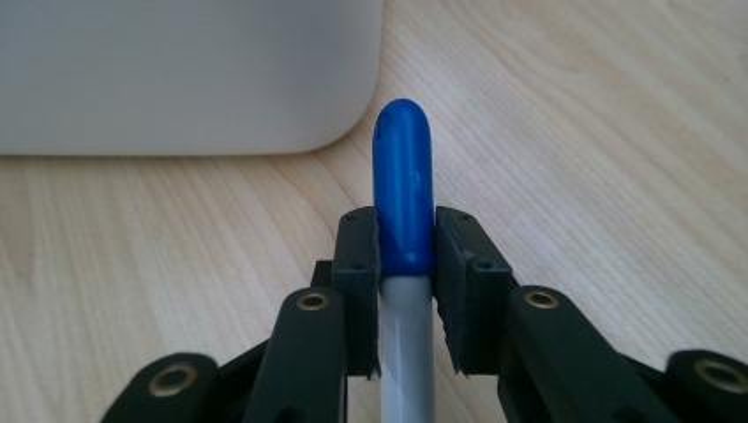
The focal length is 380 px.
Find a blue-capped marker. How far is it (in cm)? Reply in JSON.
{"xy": [403, 192], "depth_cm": 9.7}
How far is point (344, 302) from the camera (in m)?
0.069
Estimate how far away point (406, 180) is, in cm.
9.7
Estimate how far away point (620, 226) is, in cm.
13.8
